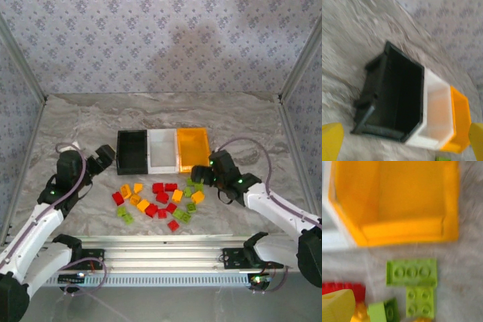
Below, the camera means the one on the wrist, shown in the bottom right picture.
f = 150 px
horizontal and vertical gripper correction for the green square brick at (420, 301):
0.2 centimeters left, then 5.7 centimeters down
gripper advance to level with the green square brick at (420, 301):
4.6 centimeters
the green plate at (411, 273) side-to-side offset relative to the gripper:
1.3 centimeters left
TCP approach offset of the green plate at (411, 273):
7.5 centimeters
